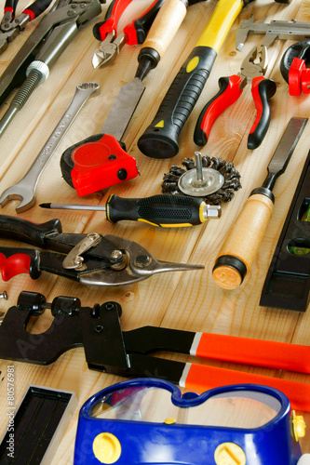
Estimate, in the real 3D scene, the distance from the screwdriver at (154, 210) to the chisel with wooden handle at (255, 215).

Roughly 103 mm

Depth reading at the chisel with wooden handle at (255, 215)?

Roughly 777 mm

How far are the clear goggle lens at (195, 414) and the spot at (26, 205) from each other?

Roughly 355 mm

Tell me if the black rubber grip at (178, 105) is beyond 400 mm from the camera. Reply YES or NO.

YES

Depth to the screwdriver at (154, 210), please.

Roughly 814 mm

